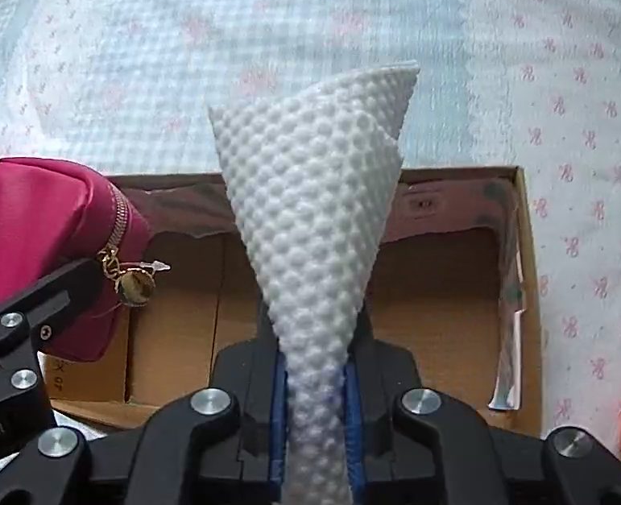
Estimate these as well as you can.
Please report the distance between the lens and the surface at <173, 456>. No need to be exact. Reply in plain English. Answer: Roughly 69 millimetres.
From where this photo was taken, how far away is the surface at <532, 409>? No need to be exact. Reply in plain English. Answer: 235 millimetres, roughly.
Is the gap between the camera and the surface at <432, 229> smaller than 700 millimetres? Answer: Yes.
